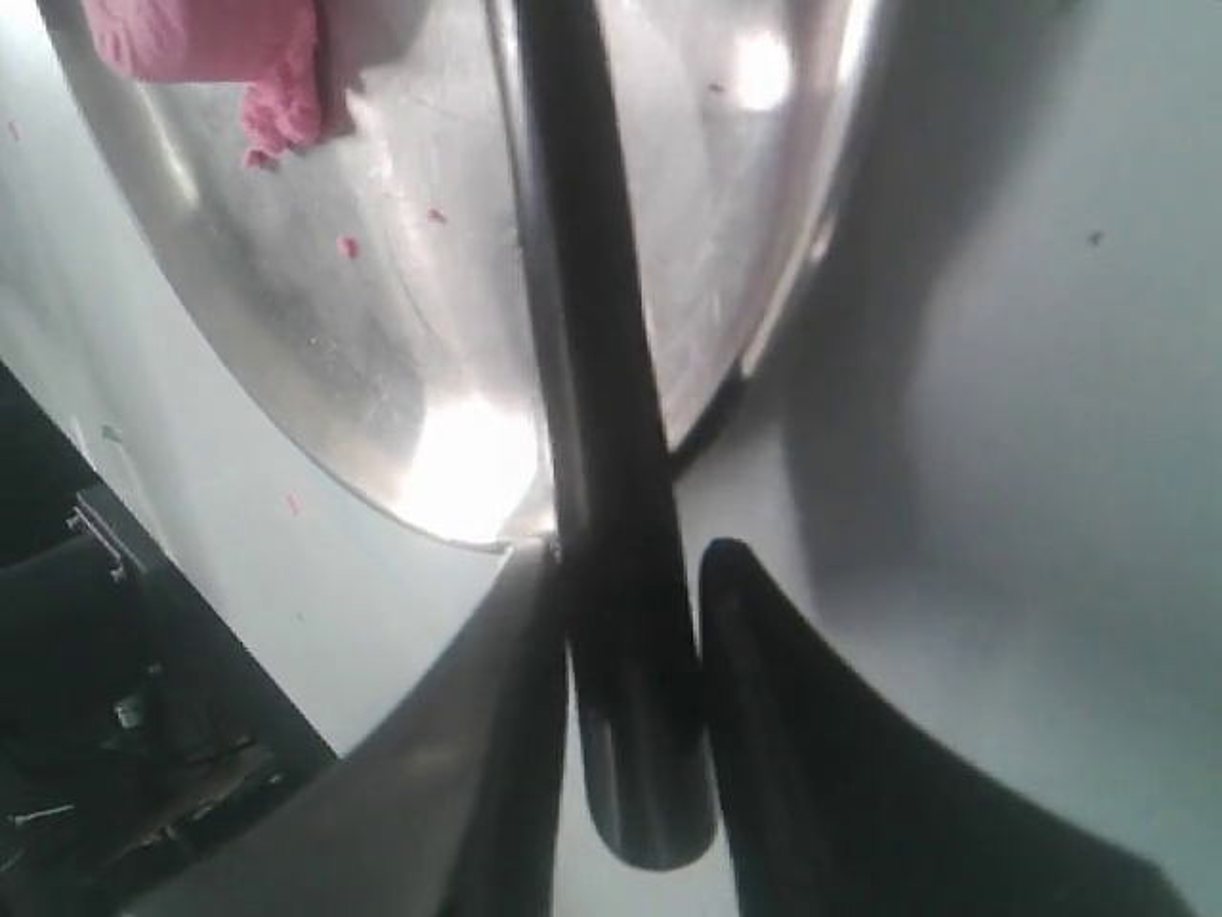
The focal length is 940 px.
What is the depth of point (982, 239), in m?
0.10
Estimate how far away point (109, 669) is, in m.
0.51
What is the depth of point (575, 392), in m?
0.10
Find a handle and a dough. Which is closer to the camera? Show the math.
Handle: pixel (623, 575), depth ~ 10.2 cm
Dough: pixel (201, 41), depth ~ 17.0 cm
Depths: 10.2 < 17.0
Closer to the camera: handle
